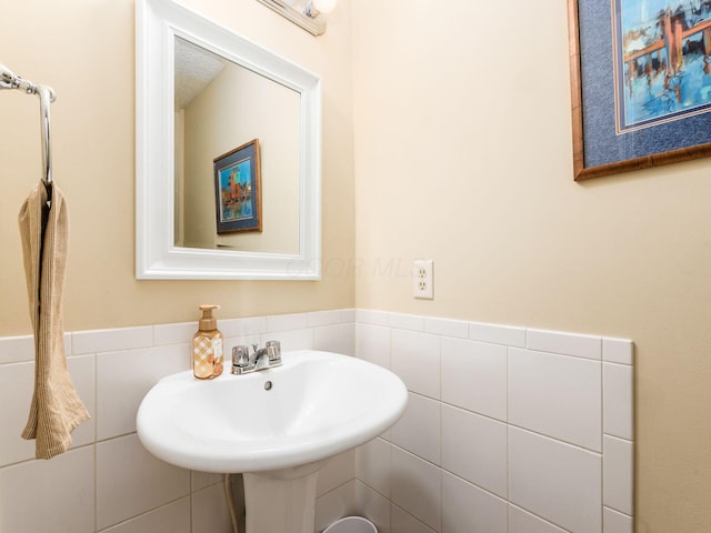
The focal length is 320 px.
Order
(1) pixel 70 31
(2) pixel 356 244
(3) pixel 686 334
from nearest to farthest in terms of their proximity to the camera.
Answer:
(3) pixel 686 334
(1) pixel 70 31
(2) pixel 356 244

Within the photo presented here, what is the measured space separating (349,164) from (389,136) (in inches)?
7.6

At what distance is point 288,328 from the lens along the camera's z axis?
1.03 meters

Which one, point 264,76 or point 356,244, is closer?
point 264,76

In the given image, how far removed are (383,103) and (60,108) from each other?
2.89 ft

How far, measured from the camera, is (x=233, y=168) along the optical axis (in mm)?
955

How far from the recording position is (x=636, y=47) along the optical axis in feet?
2.04

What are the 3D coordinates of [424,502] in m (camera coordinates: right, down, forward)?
(0.21, 0.71, 0.96)

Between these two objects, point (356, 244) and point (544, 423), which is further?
point (356, 244)

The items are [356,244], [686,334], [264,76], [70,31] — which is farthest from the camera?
[356,244]

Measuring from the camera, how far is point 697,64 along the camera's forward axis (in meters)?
0.56

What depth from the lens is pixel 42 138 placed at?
1.58ft

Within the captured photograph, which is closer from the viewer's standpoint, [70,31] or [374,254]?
[70,31]

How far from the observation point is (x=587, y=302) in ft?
2.25

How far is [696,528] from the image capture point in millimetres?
563

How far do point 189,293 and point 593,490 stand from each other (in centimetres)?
101

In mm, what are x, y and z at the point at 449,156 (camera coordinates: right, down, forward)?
(271, -319, 932)

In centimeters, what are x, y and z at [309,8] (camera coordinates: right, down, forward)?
(-15, -87, 108)

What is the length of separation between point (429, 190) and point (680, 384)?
2.29 ft

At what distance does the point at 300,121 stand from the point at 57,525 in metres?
1.18

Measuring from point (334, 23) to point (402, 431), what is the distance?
145cm

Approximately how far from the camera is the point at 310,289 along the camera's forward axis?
1.10 m

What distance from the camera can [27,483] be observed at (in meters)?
0.62
